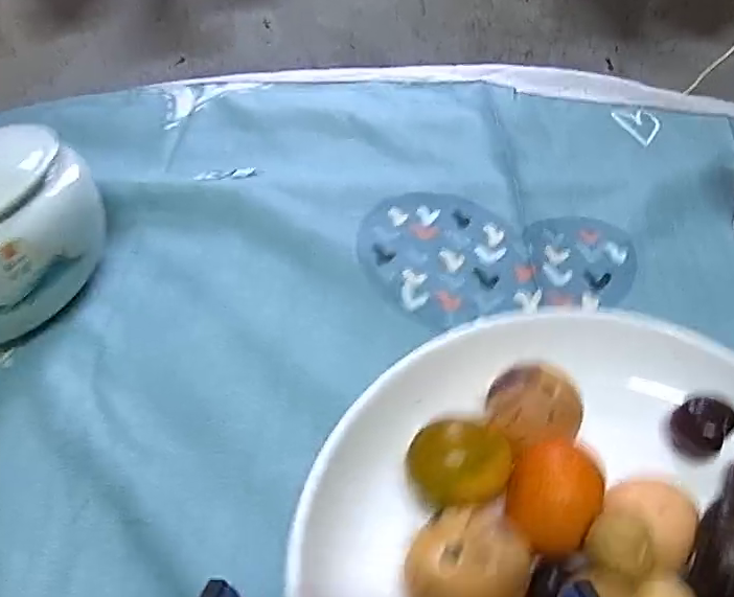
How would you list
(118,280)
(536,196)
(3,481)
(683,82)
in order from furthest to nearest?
(683,82) → (536,196) → (118,280) → (3,481)

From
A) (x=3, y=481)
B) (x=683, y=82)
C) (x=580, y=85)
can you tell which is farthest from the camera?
(x=683, y=82)

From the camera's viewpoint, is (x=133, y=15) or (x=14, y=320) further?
(x=133, y=15)

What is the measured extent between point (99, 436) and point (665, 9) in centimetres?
104.3

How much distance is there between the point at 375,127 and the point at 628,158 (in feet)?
0.611

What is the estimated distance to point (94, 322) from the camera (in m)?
0.330

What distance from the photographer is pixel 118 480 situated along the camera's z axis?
257 mm

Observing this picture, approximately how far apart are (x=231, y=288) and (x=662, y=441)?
0.234 m

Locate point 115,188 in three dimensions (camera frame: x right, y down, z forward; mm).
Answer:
(-165, -78, 401)

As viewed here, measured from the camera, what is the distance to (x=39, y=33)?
0.875 m

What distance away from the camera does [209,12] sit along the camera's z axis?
90.4 cm

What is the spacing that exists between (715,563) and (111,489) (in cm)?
24.7

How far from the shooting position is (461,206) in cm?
39.7

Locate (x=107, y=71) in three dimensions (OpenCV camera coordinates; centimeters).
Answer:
(-41.7, -38.4, 94.5)

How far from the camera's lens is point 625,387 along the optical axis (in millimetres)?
280

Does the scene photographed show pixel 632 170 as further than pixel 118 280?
Yes

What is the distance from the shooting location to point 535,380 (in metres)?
0.251

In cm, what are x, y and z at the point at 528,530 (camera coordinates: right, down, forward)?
(5.7, 8.1, 21.1)

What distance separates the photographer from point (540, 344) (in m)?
0.283

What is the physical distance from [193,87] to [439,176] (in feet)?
0.778

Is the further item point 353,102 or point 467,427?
point 353,102

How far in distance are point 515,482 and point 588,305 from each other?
153mm

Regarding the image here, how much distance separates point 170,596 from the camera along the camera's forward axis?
222 millimetres
